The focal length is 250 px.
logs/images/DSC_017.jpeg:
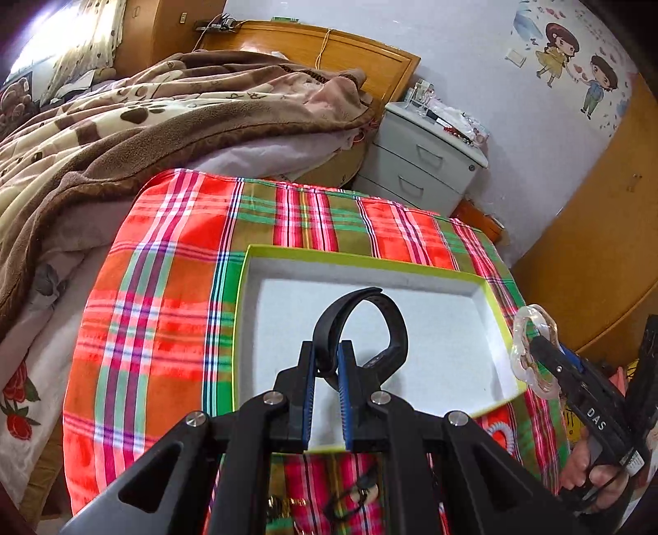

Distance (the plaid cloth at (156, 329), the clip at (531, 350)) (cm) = 30.3
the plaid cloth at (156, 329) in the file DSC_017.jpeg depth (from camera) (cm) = 15.7
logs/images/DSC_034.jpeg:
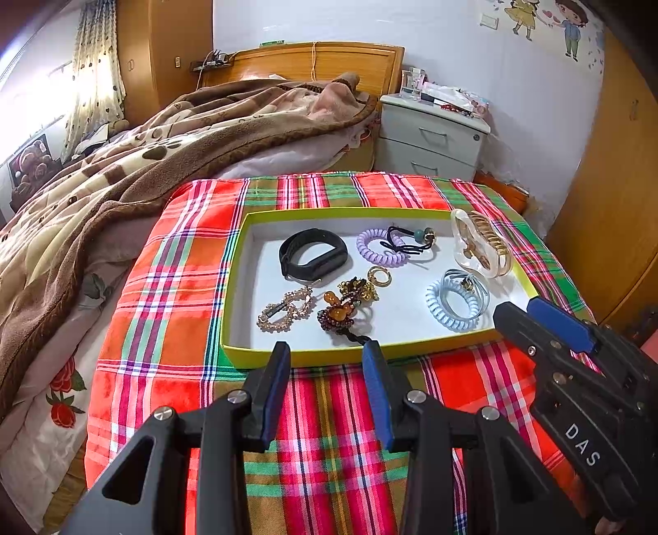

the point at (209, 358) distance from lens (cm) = 17.1
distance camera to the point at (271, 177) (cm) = 35.2
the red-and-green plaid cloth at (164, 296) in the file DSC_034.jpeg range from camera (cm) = 20.4
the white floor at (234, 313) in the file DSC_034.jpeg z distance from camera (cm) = 18.1
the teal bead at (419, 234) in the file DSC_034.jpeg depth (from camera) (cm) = 26.1
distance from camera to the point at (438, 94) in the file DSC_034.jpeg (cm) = 72.8
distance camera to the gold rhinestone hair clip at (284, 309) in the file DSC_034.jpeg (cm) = 20.1
